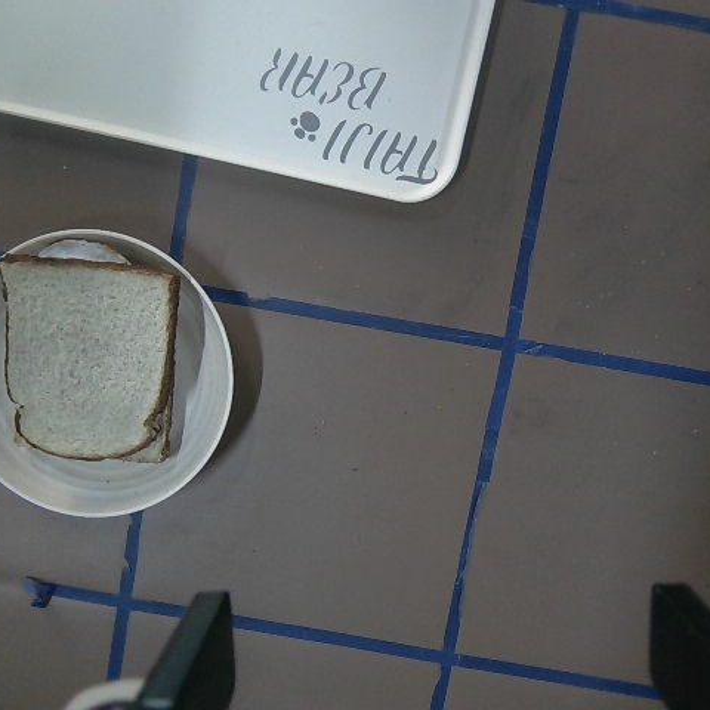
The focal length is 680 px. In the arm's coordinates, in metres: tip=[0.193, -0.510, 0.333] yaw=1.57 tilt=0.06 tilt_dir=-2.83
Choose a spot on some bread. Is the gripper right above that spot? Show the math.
Bread: at (89, 324)
Where the gripper would land: (413, 419)
Gap right in the image ≈ -0.215 m
Gap up in the image ≈ 0.073 m
Image right, in the arm's axes = (cos(yaw), sin(yaw)) = (cos(1.57), sin(1.57)) = (0.001, 1.000)
Image up, in the arm's axes = (-sin(yaw), cos(yaw)) = (-1.000, 0.001)
Move = gap right * image right + gap up * image up = -0.215 * (0.001, 1.000) + 0.073 * (-1.000, 0.001) = (-0.073, -0.215) m
Target = tip + move = (0.193, -0.510) + (-0.073, -0.215) = (0.120, -0.725) m
Distance to move = sqrt((-0.073)^2 + (-0.215)^2) = 0.227 m
Lined up (within 0.02 m)? 0.227 >= 0.02, so no
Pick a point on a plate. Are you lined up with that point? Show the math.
Plate: at (92, 488)
Where the gripper would land: (413, 419)
Gap right in the image ≈ -0.236 m
Gap up in the image ≈ -0.046 m
Image right, in the arm's axes = (cos(yaw), sin(yaw)) = (cos(1.57), sin(1.57)) = (0.001, 1.000)
Image up, in the arm's axes = (-sin(yaw), cos(yaw)) = (-1.000, 0.001)
Move = gap right * image right + gap up * image up = -0.236 * (0.001, 1.000) + (-0.046) * (-1.000, 0.001) = (0.046, -0.236) m
Target = tip + move = (0.193, -0.510) + (0.046, -0.236) = (0.239, -0.746) m
Distance to move = sqrt(0.046^2 + (-0.236)^2) = 0.240 m
Lined up (within 0.02 m)? 0.240 >= 0.02, so no
